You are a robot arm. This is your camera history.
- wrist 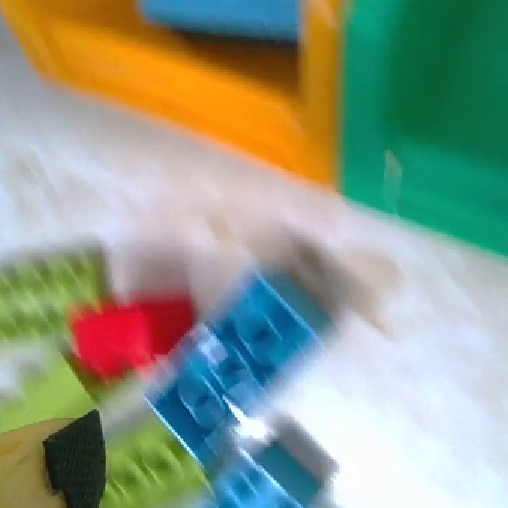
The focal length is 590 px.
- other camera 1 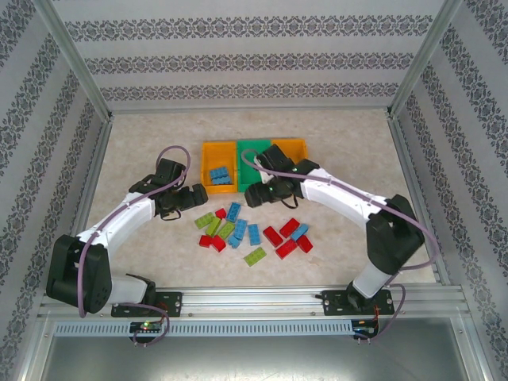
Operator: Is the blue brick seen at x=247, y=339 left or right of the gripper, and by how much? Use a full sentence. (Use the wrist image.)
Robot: To be in line with the blue brick seen at x=247, y=339, the fingertips should slide 28 mm left.
